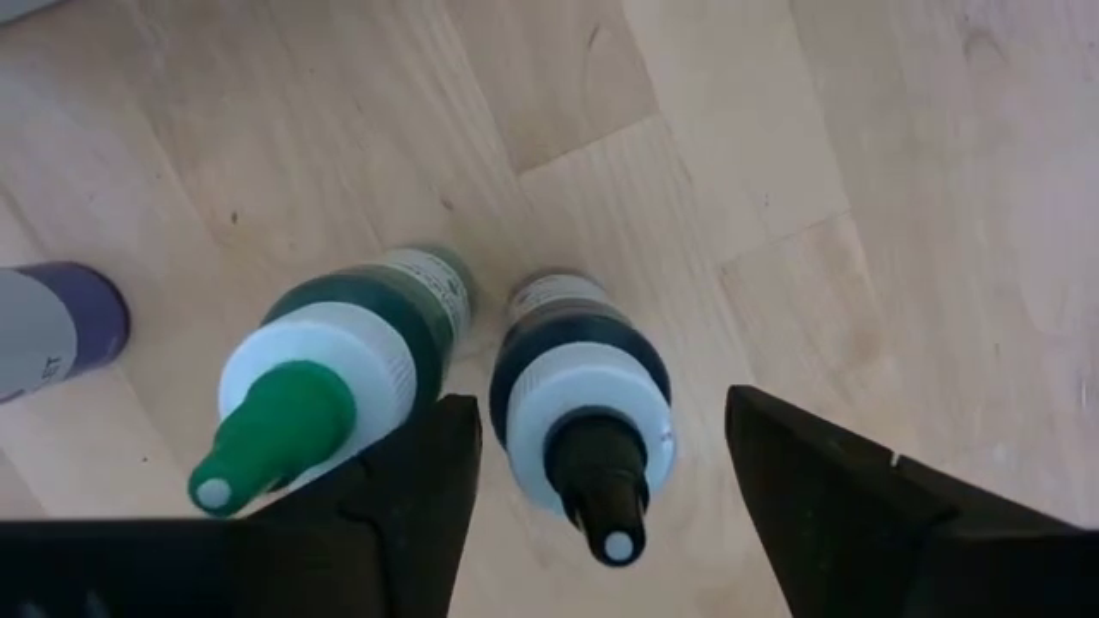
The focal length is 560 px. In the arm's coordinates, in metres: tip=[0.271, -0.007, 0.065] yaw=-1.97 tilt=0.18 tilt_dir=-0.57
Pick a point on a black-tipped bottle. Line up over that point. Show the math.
Black-tipped bottle: at (586, 409)
Where the gripper would land: (606, 405)
Error right in the picture ~ -0.006 m
Error up in the picture ~ 0.008 m
Picture right, in the arm's axes = (cos(yaw), sin(yaw)) = (cos(-1.97), sin(-1.97)) = (-0.389, -0.921)
Picture up, in the arm's axes = (-sin(yaw), cos(yaw)) = (0.921, -0.389)
Move = error right * picture right + error up * picture up = -0.006 * (-0.389, -0.921) + 0.008 * (0.921, -0.389) = (0.010, 0.002) m
Target = tip + move = (0.271, -0.007) + (0.010, 0.002) = (0.281, -0.005) m
Distance to move = sqrt(0.010**2 + 0.002**2) = 0.010 m
Lined up before the move (within 0.02 m)? 0.010 < 0.02, so yes
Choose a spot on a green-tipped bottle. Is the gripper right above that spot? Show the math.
Green-tipped bottle: at (325, 404)
Where the gripper would land: (606, 405)
Error right in the picture ~ -0.041 m
Error up in the picture ~ 0.013 m
Picture right, in the arm's axes = (cos(yaw), sin(yaw)) = (cos(-1.97), sin(-1.97)) = (-0.389, -0.921)
Picture up, in the arm's axes = (-sin(yaw), cos(yaw)) = (0.921, -0.389)
Move = error right * picture right + error up * picture up = -0.041 * (-0.389, -0.921) + 0.013 * (0.921, -0.389) = (0.028, 0.033) m
Target = tip + move = (0.271, -0.007) + (0.028, 0.033) = (0.299, 0.026) m
Distance to move = sqrt(0.028**2 + 0.033**2) = 0.043 m
Lined up (within 0.02 m)? 0.043 >= 0.02, so no
